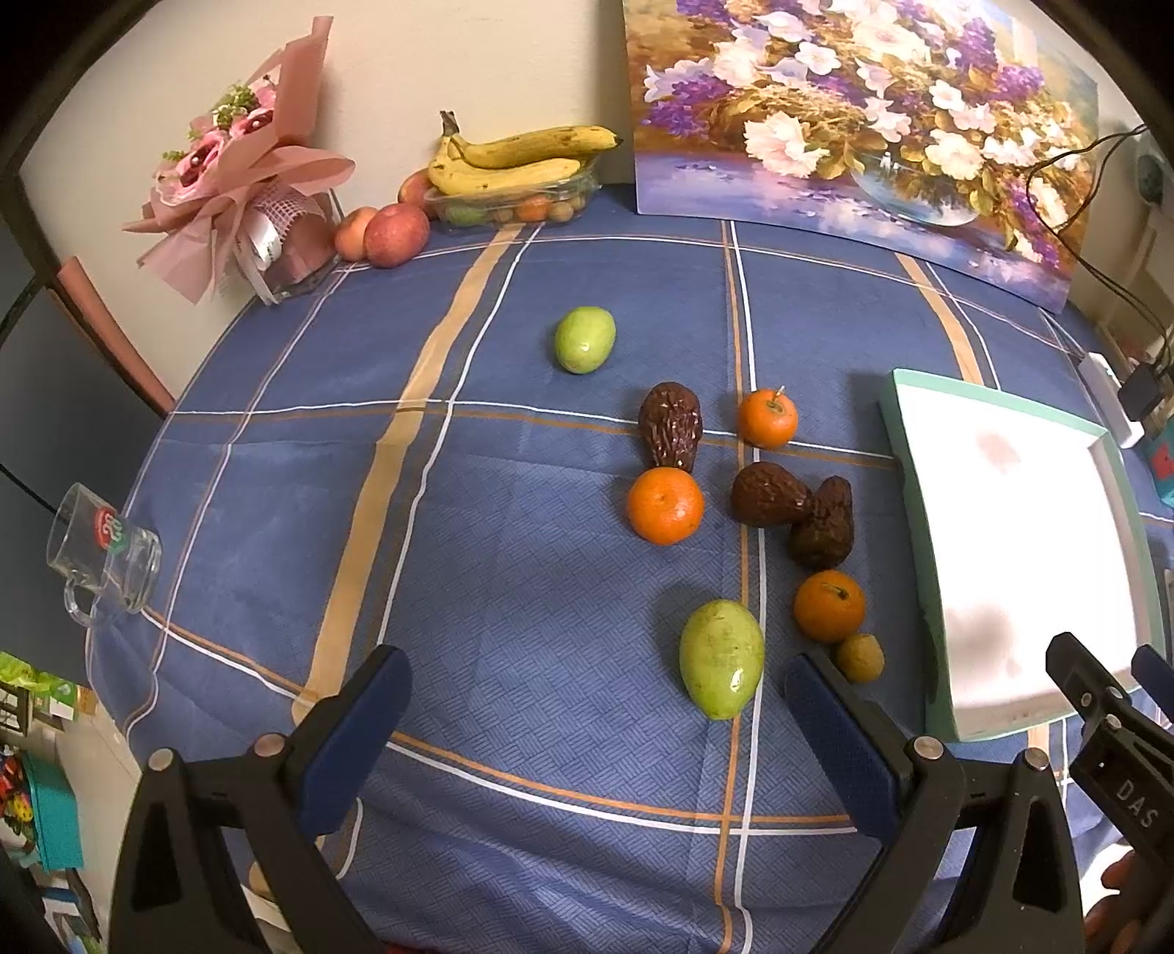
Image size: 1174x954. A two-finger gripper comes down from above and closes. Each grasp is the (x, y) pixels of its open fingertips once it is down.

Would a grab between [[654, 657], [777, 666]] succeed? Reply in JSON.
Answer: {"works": true}

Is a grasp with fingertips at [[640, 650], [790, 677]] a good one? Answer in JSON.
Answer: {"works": true}

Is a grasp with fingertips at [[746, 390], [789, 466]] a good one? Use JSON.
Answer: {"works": true}

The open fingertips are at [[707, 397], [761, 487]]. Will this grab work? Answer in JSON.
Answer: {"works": false, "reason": "slips"}

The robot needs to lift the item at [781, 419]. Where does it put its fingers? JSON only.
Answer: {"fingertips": [[720, 409], [809, 443]]}

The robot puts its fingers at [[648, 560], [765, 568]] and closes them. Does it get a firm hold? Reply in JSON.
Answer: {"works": false, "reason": "slips"}

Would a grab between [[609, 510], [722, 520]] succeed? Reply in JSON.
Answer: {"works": true}

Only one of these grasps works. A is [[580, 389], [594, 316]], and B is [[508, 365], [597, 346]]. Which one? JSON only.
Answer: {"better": "A", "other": "finger_hits_object"}

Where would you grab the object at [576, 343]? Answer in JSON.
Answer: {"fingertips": [[542, 357], [632, 343]]}

